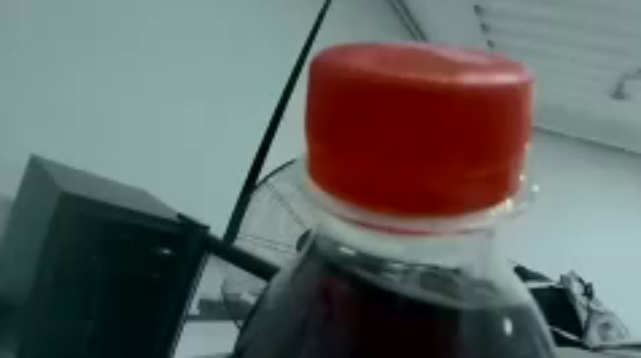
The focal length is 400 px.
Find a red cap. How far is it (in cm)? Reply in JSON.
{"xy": [410, 127], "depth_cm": 6.7}
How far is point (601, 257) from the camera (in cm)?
338.5
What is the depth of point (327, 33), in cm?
216.2
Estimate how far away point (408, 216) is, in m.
0.071
